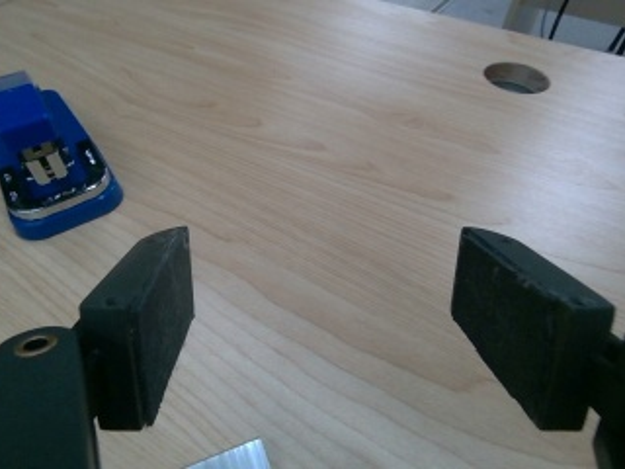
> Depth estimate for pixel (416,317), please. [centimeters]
Looks like 19.5 centimeters.
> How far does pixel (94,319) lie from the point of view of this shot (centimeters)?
That's 6.4 centimeters.
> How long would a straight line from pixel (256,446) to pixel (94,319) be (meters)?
0.107 meters
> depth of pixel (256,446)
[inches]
About 5.9 inches.
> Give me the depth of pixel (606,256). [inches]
About 8.8 inches from the camera.
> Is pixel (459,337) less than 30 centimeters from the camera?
yes
